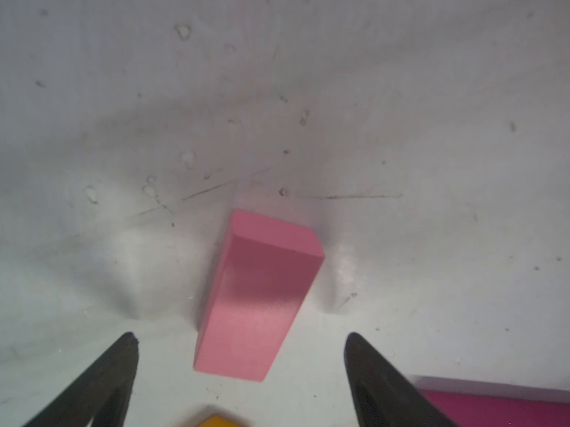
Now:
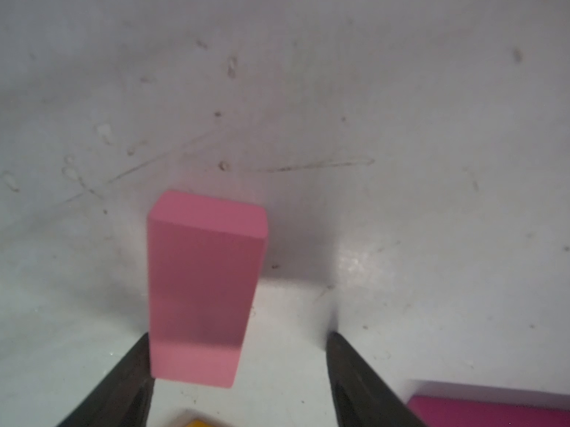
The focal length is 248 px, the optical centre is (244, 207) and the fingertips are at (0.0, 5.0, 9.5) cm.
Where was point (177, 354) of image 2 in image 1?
[224, 351]
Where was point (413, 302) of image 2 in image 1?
[418, 308]
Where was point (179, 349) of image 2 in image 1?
[228, 346]
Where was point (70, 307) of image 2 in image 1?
[117, 309]
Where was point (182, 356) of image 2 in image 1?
[229, 352]
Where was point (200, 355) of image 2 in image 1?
[246, 351]
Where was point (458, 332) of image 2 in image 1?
[450, 334]
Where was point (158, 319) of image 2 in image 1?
[216, 319]
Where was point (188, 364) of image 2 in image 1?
[233, 359]
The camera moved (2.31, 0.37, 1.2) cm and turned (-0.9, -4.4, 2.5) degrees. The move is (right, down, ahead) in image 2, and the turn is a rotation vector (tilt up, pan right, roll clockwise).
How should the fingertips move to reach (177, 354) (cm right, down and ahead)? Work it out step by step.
In image 1: (224, 351)
Lens distortion: small
With the camera's turn undone = (224, 351) rotated by (0.9, 4.4, -2.5) degrees = (249, 346)
Disparity in x = 249 − 177 = 72 px
Pixels from centre = 249 − 244 = 5 px
Depth = (focal length × move right − pixels from centre × move ahead) / disparity = (248 × 2.31 − 5 × 1.2) / 72 = (572.88 − 6) / 72 = 566.88 / 72 = 7.9 cm
Right of the camera ≈ -2.1 cm
Down from the camera ≈ 4.4 cm
From the fingertips = (right, down, depth) − fingertips = (-2.1, 4.4, 7.9) − (0.0, 5.0, 9.5) = (-2.1, -0.6, -1.6) cm
Between the fingers? maybe
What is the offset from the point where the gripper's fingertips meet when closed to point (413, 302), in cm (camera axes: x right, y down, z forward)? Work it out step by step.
In image 1: (418, 308)
Lens distortion: small
With the camera's turn undone = (418, 308) rotated by (0.9, 4.4, -2.5) degrees = (451, 301)
Disparity in x = 451 − 413 = 38 px
Pixels from centre = 451 − 244 = 207 px
Depth = (focal length × move right − pixels from centre × move ahead) / disparity = (248 × 2.31 − 207 × 1.2) / 38 = (572.88 − 248.4) / 38 = 324.48 / 38 = 8.5 cm
Right of the camera ≈ 5.9 cm
Down from the camera ≈ 3.1 cm
From the fingertips = (right, down, depth) − fingertips = (5.9, 3.1, 8.5) − (0.0, 5.0, 9.5) = (5.9, -1.9, -1.0) cm
Between the fingers? no
